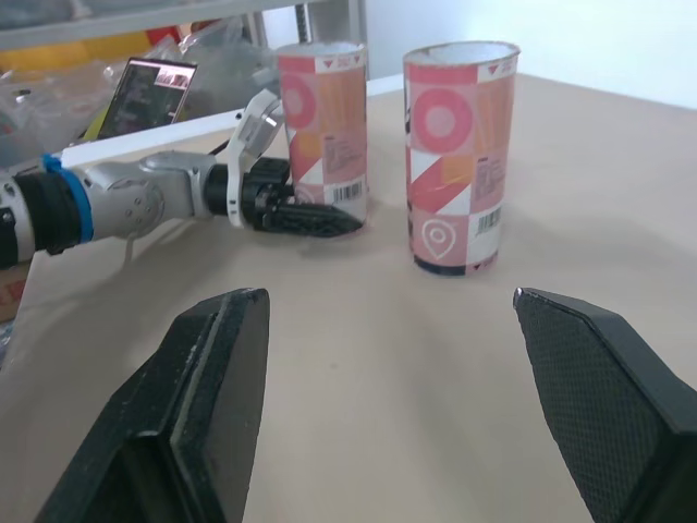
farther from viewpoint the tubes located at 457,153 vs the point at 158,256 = The point at 158,256.
